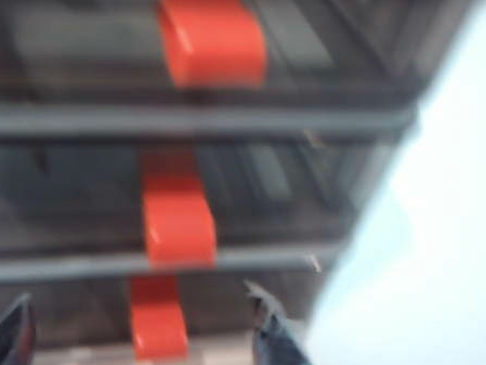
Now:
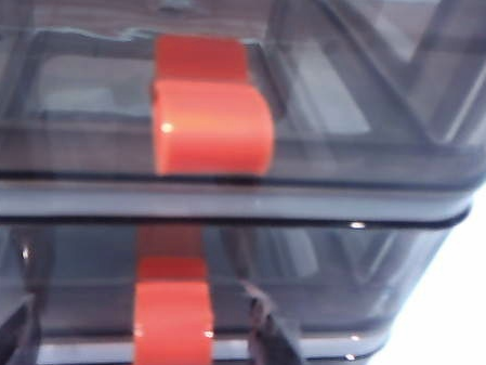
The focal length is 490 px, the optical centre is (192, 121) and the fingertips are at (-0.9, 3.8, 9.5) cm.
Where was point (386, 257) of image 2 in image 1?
[347, 174]
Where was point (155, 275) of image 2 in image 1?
[159, 188]
